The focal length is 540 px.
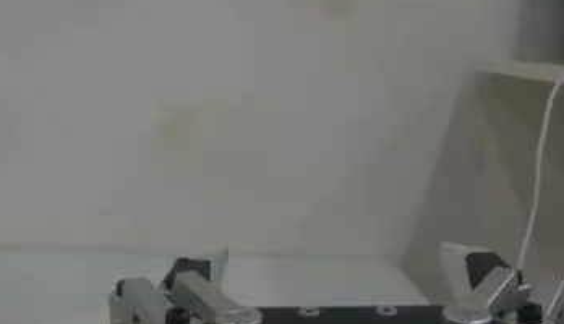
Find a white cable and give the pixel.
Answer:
(538, 170)

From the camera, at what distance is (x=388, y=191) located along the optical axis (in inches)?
25.87

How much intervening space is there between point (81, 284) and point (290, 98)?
0.286 metres

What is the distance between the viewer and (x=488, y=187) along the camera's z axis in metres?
0.684

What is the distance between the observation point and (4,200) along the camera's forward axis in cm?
57.1

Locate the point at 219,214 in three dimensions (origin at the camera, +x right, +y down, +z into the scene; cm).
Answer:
(-7.0, 5.9, 61.9)

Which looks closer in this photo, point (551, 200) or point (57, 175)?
point (57, 175)

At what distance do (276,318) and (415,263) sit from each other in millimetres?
547

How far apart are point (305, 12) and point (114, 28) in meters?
0.205

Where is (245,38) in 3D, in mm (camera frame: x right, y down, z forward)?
(-39, -136, 586)

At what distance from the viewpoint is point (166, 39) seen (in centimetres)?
57.0

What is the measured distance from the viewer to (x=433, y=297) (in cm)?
69.7

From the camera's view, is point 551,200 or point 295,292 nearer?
point 295,292

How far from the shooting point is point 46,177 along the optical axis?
0.574 m

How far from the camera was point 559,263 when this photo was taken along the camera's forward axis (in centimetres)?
74.5

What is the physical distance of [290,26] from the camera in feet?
1.947

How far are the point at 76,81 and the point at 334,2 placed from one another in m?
0.290

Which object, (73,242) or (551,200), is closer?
(73,242)
